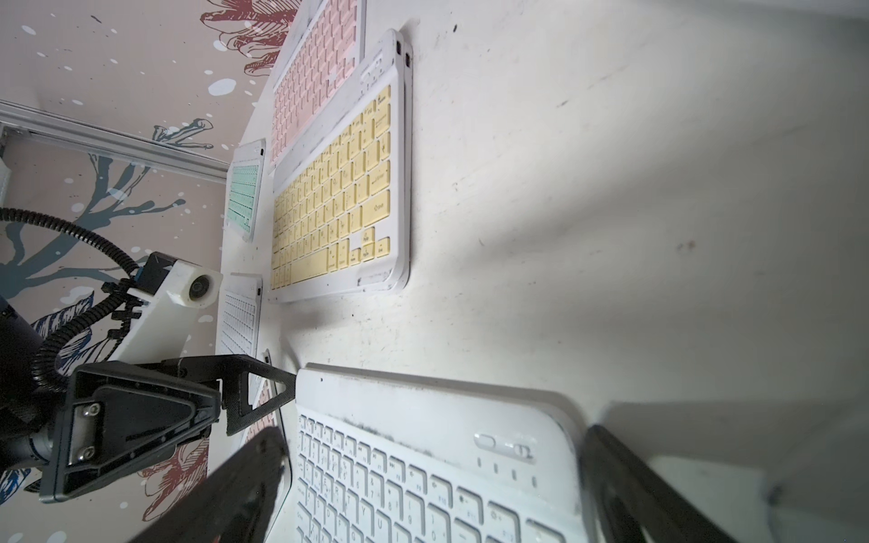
What's the approach distance from the fingertips to the yellow keypad at pixel (333, 202) (m)? A rough figure will do.
0.17 m.
how much left or right till im lined up with the yellow keypad at pixel (333, 202)
Report lengths in m. A rough figure will do.
Left by 0.08 m.
